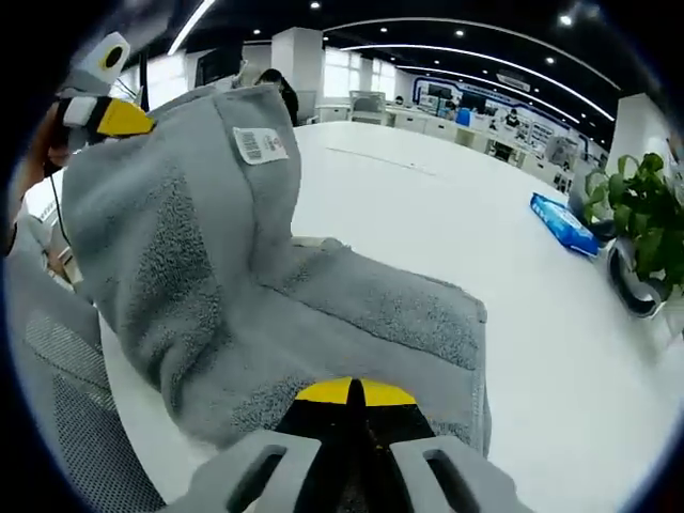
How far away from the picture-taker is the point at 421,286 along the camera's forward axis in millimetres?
159

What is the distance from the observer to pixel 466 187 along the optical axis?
0.380 m

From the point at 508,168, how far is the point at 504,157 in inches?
189.09

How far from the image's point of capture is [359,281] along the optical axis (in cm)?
16.2

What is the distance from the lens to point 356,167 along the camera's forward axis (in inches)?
16.04

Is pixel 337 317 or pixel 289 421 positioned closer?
pixel 289 421

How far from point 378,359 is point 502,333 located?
111 millimetres

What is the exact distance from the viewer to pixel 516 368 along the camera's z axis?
0.125m

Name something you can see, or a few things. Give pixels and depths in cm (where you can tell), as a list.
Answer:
- barcode label [261, 146]
- towel [267, 310]: 14.0 cm
- table [513, 266]: 21.1 cm

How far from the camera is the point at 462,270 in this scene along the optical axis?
0.201 metres

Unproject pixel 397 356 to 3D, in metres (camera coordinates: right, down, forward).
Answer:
(0.027, 0.049, 0.122)

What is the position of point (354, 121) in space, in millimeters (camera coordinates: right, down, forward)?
(42, -1869, 2347)

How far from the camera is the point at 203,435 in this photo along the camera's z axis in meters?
0.078

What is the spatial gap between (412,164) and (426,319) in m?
0.425

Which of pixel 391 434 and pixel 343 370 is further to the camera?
pixel 343 370

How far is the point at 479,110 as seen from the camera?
3.693 m

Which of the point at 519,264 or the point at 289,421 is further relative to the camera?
the point at 519,264

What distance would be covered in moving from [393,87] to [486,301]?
633.0 centimetres
